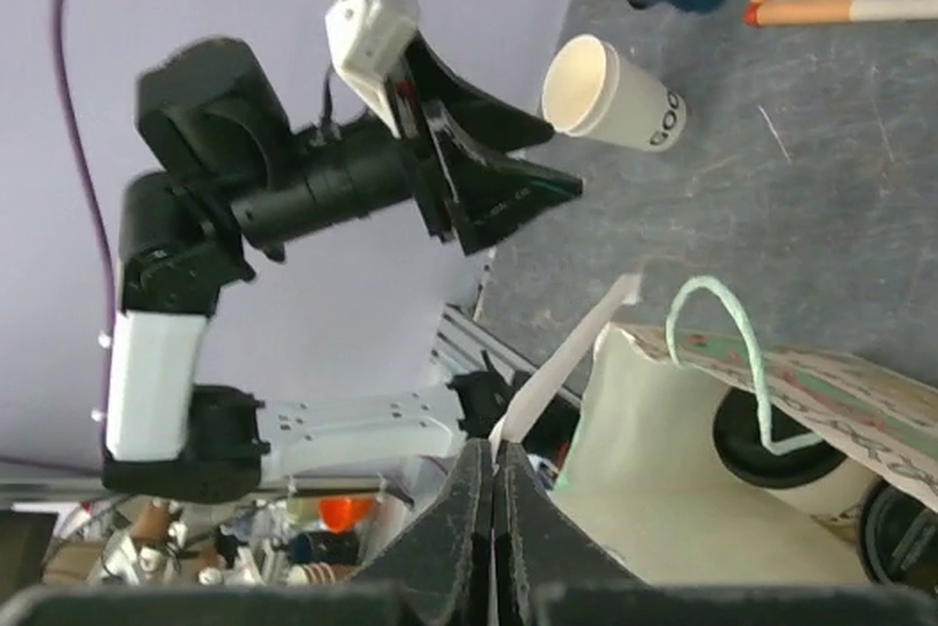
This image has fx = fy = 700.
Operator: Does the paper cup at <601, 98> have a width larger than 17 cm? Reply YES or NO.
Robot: NO
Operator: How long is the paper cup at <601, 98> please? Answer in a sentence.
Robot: The estimate for the length of the paper cup at <601, 98> is 14.6 cm.
